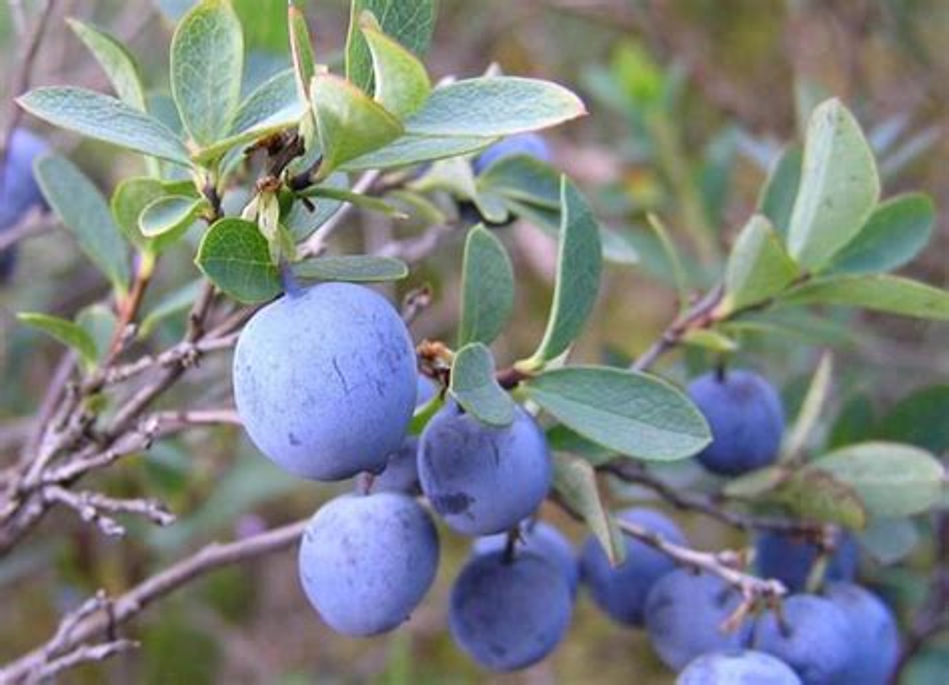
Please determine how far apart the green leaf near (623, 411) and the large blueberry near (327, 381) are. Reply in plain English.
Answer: About 1.0 inches apart.
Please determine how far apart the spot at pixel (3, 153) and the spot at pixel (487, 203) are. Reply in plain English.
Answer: About 1.8 inches apart.
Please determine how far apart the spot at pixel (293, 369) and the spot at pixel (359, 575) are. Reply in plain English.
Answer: About 0.8 inches apart.
